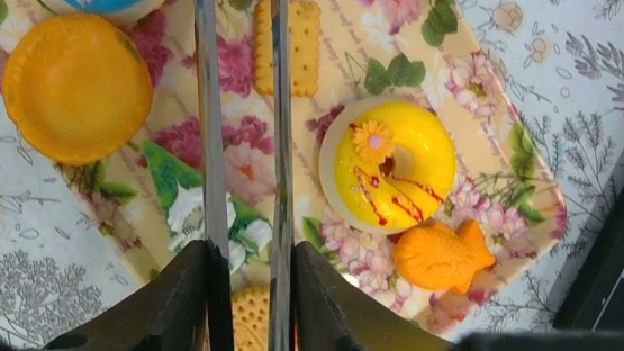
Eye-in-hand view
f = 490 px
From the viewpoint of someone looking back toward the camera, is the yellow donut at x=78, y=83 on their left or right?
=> Right.
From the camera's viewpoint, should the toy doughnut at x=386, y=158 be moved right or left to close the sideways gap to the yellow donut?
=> Left.
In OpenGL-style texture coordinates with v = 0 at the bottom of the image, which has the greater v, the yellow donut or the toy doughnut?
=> The yellow donut.
